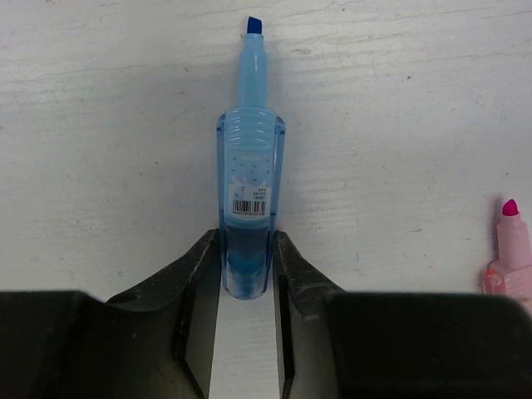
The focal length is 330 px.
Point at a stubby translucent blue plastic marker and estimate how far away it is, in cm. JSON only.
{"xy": [250, 129], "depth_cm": 12.3}
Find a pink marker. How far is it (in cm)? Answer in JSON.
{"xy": [509, 274], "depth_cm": 14.7}
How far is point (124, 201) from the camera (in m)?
0.14
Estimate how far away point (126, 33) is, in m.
0.12
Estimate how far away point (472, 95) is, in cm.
13.1
